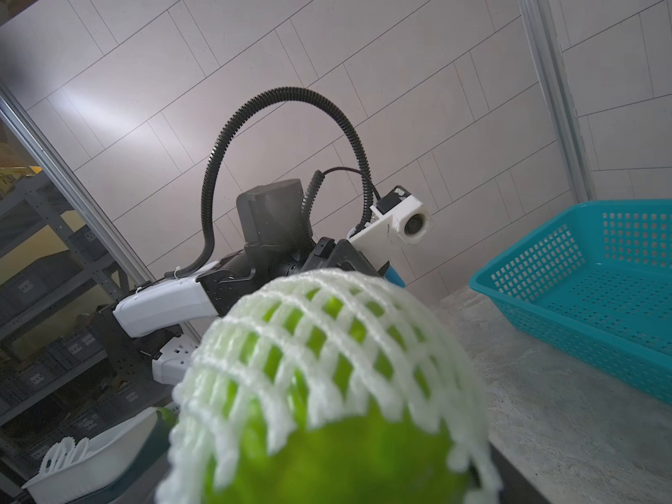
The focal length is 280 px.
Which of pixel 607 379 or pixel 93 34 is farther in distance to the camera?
pixel 93 34

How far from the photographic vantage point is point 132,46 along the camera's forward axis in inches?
24.28

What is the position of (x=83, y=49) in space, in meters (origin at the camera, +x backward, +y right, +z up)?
(-0.613, -0.537, 0.401)

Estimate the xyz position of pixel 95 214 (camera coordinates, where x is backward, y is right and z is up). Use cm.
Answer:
(-66.9, -57.5, 8.3)

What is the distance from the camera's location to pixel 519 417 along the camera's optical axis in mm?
374

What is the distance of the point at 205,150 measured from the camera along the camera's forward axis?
666 mm

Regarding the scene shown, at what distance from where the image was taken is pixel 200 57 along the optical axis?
24.70 inches

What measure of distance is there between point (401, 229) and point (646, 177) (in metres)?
0.64

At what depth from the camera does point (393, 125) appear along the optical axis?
0.67 metres

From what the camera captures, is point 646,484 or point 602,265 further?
point 602,265

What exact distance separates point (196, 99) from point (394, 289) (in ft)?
2.38

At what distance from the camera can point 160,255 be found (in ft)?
2.33

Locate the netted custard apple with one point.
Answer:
(334,393)

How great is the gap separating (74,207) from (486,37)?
99.8 centimetres

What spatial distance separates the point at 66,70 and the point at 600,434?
1.09m

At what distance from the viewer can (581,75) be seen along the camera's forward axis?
604mm

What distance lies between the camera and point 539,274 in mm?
518

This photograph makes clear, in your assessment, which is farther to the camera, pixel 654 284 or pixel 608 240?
pixel 608 240
